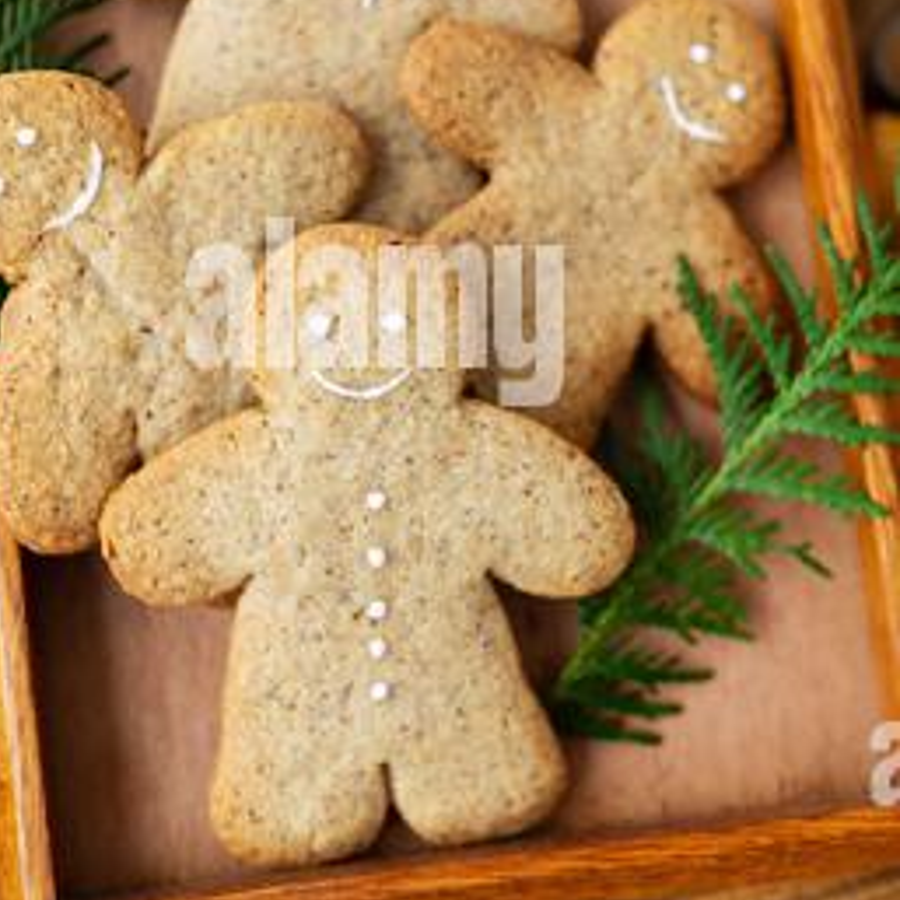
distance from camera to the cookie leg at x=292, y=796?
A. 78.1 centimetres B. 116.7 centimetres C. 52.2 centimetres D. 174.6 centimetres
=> C
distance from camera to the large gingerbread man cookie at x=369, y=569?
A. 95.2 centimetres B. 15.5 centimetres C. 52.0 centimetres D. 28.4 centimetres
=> C
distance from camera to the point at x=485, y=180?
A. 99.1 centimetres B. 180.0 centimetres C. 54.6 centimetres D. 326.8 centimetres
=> C
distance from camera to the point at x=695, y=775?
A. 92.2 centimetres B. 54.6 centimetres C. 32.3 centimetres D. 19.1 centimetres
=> B
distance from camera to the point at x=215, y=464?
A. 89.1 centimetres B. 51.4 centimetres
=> B
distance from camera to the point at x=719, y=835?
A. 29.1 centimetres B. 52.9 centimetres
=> B
